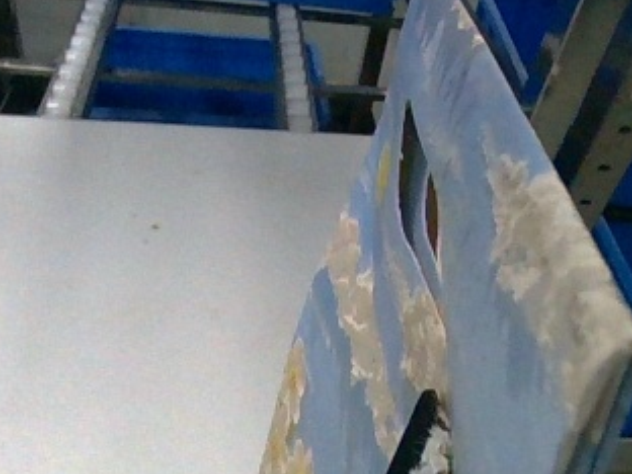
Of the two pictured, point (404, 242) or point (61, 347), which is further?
point (61, 347)

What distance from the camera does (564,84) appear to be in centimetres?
63.5

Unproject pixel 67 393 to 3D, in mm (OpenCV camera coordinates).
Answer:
(-145, 93, 492)

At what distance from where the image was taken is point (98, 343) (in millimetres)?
519

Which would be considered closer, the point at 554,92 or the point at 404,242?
the point at 404,242

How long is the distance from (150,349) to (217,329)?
1.73 inches

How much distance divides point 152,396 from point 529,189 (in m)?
0.446

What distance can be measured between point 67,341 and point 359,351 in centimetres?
40.3

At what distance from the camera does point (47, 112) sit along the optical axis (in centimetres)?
77.9

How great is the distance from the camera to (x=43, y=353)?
0.510 m

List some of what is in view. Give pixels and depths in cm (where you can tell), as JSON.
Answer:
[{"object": "table", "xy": [15, 420], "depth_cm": 47.8}, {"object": "bag", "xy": [458, 199]}]

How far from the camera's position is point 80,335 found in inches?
20.58

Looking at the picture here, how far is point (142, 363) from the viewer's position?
512 mm

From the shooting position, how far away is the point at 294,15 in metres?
1.005

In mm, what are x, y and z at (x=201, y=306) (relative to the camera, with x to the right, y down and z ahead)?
(-75, 46, 547)

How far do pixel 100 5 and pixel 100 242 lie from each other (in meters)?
0.489

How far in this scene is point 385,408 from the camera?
0.130m

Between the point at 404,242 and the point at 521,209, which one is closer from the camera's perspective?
the point at 521,209
